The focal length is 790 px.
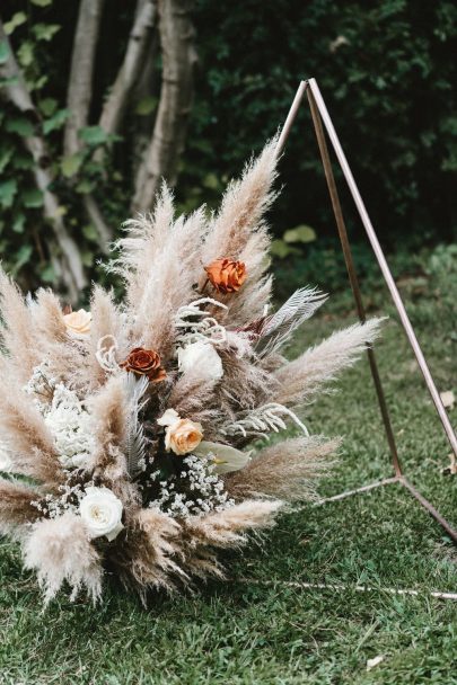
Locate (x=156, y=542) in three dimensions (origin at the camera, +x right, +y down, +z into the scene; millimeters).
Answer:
(-178, 494, 1945)

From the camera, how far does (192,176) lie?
19.9 feet

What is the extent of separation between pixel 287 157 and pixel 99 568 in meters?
4.97

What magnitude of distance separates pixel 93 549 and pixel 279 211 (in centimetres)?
511

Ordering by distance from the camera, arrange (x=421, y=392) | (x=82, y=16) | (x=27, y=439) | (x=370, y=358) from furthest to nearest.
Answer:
(x=82, y=16) > (x=421, y=392) > (x=370, y=358) > (x=27, y=439)

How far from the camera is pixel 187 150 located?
20.0 ft

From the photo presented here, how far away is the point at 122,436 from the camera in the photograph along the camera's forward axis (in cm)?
197

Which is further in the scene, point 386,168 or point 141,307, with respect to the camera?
point 386,168

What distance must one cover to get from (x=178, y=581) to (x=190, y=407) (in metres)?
0.53

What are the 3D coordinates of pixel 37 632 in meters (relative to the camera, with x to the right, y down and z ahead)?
(-0.51, 0.78, 2.10)

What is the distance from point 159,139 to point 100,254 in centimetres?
88

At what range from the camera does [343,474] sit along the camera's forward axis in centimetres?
308

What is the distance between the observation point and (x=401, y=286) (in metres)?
5.87

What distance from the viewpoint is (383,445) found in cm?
340

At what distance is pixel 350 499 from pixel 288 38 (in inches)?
165

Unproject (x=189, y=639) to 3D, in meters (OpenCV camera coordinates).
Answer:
(-0.10, 0.76, 2.00)

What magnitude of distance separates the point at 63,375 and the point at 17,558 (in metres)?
0.69

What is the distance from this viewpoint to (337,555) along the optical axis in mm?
2400

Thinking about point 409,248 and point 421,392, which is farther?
point 409,248

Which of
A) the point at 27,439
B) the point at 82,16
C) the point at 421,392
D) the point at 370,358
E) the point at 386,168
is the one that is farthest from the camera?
the point at 386,168

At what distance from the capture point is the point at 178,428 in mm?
2031

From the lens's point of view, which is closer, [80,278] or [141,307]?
[141,307]

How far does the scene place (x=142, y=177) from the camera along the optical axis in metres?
5.25
